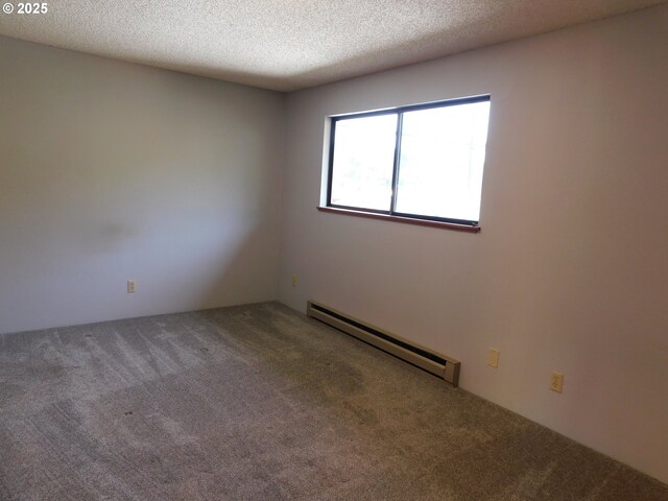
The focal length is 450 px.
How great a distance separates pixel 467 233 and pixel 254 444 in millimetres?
1860

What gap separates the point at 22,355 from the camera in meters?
3.18

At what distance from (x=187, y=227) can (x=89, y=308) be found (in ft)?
3.67

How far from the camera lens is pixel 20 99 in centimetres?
343

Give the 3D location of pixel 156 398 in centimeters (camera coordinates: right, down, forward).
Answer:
(-107, 89, 269)

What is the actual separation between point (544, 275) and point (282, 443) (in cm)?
174

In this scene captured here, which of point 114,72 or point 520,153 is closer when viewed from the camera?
point 520,153

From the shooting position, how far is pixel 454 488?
2.02 m

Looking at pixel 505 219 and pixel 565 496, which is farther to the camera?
pixel 505 219

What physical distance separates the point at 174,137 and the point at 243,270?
59.6 inches

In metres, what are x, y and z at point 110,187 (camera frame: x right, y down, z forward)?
(-1.95, -0.55, 3.90)

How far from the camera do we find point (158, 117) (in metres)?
4.08

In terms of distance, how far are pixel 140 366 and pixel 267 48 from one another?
242cm

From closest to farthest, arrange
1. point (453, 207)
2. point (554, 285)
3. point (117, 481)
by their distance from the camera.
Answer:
point (117, 481)
point (554, 285)
point (453, 207)

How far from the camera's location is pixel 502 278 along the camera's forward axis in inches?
111

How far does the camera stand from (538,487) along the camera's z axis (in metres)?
2.06

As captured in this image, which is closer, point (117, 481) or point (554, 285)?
point (117, 481)

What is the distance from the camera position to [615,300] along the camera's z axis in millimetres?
2311

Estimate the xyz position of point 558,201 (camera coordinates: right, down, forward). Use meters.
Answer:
(1.27, -0.27, 2.53)

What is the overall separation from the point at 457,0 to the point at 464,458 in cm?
228

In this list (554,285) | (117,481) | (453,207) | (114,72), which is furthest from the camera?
(114,72)

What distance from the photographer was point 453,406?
9.22ft

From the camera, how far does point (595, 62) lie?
7.75ft
